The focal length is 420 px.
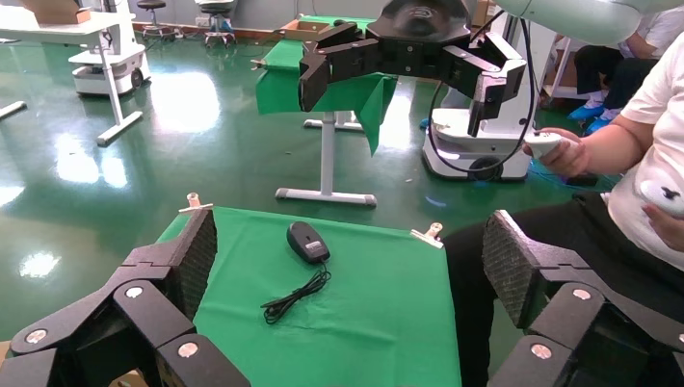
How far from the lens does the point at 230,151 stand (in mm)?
2926

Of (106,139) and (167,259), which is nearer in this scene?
(167,259)

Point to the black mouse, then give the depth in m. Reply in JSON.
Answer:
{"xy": [307, 241], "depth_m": 0.859}

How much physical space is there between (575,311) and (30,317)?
2093 mm

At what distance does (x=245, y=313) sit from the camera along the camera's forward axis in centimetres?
71.3

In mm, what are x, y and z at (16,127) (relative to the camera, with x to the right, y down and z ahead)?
(-2434, -495, 3019)

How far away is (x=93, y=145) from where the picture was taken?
2.882 m

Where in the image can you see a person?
(666, 159)

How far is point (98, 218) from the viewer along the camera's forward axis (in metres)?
2.210

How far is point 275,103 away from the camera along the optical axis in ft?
6.268

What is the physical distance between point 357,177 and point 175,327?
2.645 metres

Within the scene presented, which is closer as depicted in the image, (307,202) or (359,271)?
(359,271)

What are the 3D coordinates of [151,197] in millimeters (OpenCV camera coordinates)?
(-1115, 26, 2405)

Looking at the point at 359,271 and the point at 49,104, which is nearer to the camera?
the point at 359,271

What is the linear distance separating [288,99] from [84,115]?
7.575 feet

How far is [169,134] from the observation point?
10.139 ft

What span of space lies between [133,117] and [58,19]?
80.7 centimetres

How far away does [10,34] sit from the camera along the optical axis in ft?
8.639

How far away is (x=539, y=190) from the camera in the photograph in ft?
8.953
